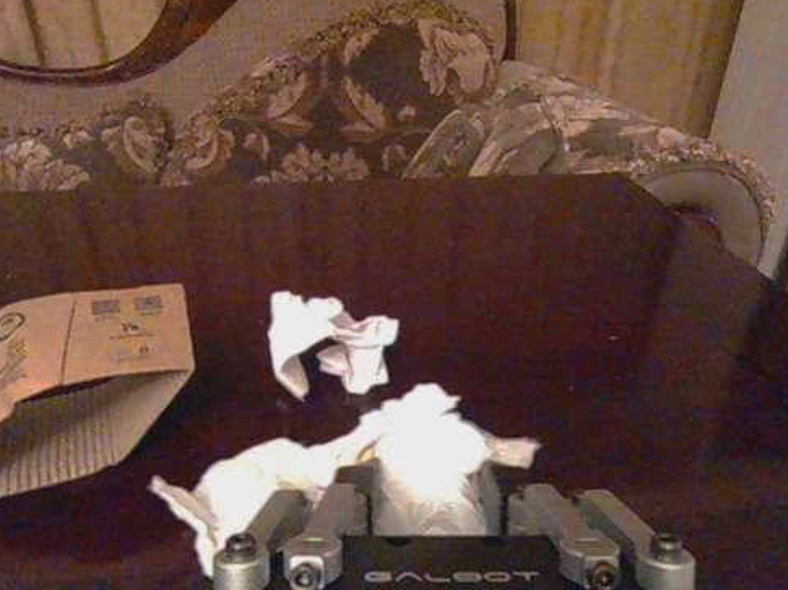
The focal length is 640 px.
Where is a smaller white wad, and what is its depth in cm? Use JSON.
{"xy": [299, 327], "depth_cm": 27.3}
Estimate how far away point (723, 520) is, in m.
0.23
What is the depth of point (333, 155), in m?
1.35
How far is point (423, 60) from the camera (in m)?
1.31
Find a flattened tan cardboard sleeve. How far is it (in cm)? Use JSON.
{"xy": [47, 377], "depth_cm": 20.8}
